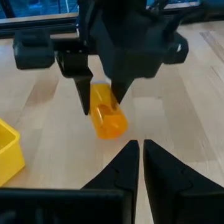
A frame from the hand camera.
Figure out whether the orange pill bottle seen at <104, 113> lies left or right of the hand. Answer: left
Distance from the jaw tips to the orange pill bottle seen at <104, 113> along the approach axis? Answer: 135 mm
